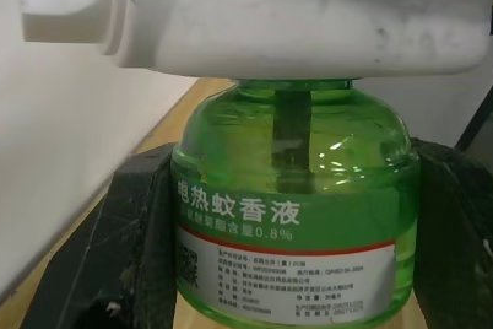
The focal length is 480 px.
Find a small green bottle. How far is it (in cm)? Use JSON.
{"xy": [337, 264], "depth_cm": 7.0}
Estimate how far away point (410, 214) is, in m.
0.078
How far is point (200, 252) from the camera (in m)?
0.075
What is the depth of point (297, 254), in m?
0.069
